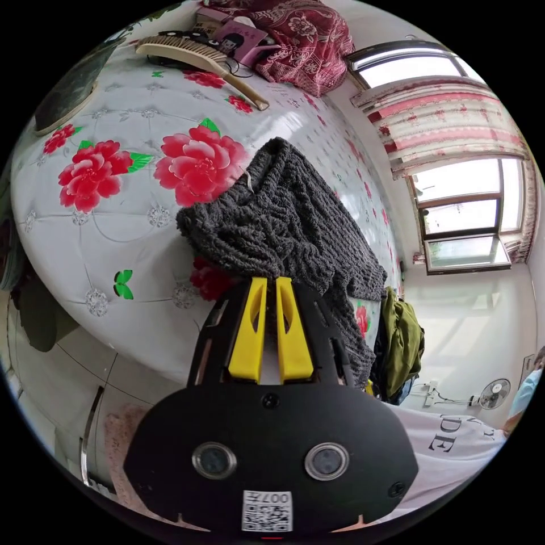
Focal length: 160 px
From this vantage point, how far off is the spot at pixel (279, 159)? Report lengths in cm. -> 30.0 centimeters
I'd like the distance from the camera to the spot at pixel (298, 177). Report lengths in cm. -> 33.6 centimeters
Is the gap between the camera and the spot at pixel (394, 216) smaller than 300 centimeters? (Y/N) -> Y
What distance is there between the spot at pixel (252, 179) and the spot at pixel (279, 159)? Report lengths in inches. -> 3.9 inches
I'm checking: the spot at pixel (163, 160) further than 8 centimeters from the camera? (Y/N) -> Y
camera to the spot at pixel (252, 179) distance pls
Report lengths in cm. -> 26.7 centimeters
